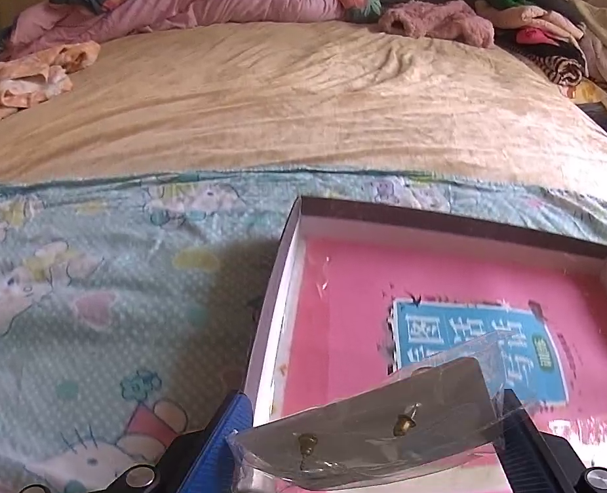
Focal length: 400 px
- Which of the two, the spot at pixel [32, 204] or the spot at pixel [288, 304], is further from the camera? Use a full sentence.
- In this photo, of the spot at pixel [32, 204] and the spot at pixel [288, 304], the more distant one is the spot at pixel [32, 204].
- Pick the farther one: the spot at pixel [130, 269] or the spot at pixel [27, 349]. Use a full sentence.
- From the camera's viewpoint, the farther of the spot at pixel [130, 269] and the spot at pixel [27, 349] is the spot at pixel [130, 269].
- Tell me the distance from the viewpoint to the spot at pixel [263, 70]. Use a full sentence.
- The spot at pixel [263, 70] sits 73.8 cm from the camera.
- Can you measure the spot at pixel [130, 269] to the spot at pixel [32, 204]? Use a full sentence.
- In the real scene, the spot at pixel [130, 269] and the spot at pixel [32, 204] are separated by 19.8 cm, point to point.
